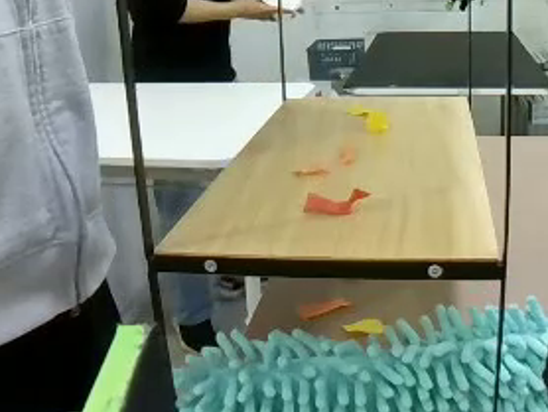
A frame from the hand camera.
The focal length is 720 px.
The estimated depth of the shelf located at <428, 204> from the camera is 46 cm.
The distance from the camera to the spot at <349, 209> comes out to 46 cm.
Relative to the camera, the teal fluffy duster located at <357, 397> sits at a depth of 44 cm.
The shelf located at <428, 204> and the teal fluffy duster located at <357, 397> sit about 13 cm from each other.
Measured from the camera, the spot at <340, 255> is 39 cm away.
